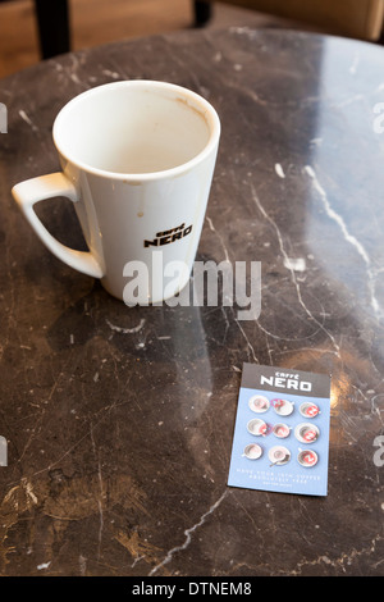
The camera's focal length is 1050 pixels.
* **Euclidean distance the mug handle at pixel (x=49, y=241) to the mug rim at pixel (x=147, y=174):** 8.7 centimetres.
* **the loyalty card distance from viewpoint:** 59.0 centimetres.
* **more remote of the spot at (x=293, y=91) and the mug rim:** The spot at (x=293, y=91).
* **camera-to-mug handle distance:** 61.3 centimetres.
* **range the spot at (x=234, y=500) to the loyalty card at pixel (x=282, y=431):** 5.1 centimetres.
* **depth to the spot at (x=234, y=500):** 56.3 centimetres.
